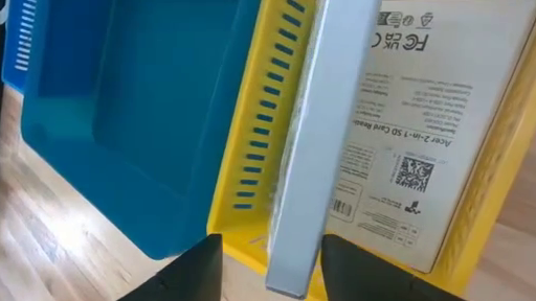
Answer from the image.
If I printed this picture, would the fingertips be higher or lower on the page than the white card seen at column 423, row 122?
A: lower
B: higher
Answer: A
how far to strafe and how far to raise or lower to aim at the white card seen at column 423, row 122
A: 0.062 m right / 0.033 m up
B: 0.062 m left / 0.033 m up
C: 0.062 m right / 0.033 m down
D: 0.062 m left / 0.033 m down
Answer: A
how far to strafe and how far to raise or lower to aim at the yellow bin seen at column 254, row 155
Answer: 0.003 m left / 0.009 m up
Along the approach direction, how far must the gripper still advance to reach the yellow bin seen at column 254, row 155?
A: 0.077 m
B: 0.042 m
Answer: A
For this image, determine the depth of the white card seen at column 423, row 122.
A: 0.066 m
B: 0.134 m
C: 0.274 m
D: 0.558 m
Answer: B
